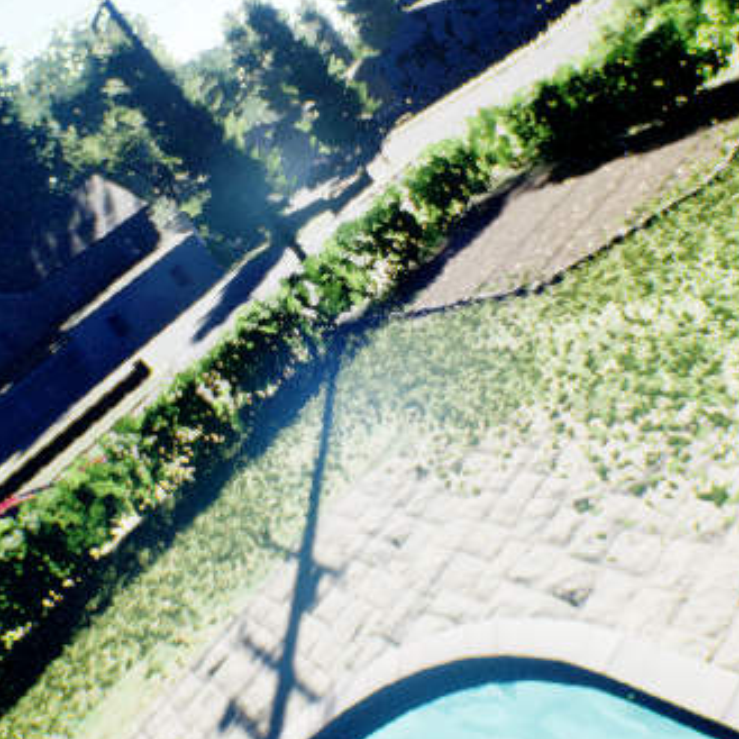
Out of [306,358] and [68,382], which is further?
[68,382]

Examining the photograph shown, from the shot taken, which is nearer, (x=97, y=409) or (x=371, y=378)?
(x=371, y=378)

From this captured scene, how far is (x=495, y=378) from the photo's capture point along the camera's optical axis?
379 inches

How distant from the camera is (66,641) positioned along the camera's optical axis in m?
11.7

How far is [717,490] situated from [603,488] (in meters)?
1.10

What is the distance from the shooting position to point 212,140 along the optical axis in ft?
52.1

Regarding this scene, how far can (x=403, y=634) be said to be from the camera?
680 cm

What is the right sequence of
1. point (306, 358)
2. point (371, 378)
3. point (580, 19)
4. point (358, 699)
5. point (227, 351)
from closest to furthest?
point (358, 699), point (371, 378), point (227, 351), point (306, 358), point (580, 19)

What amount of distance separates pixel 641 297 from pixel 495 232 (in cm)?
655

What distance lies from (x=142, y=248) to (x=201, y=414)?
1517 inches

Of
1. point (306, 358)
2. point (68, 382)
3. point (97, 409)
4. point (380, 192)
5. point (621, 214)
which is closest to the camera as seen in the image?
point (621, 214)

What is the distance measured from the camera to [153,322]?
44.5 metres

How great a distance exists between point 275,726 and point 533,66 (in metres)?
32.9

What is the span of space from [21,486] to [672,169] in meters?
24.9

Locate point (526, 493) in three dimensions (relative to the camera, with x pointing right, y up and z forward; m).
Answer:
(1.50, -1.15, 7.30)

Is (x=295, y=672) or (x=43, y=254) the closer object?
(x=295, y=672)

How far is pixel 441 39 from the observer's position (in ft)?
172

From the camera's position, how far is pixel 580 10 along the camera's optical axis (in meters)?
39.5

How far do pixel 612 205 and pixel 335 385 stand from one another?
5757 mm

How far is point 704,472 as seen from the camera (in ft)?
19.6

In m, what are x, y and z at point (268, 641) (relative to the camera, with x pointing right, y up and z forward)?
(-1.12, -2.87, 8.10)

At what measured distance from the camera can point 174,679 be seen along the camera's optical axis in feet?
28.4

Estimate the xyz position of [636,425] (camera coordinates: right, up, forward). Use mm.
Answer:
(2480, -477, 7063)
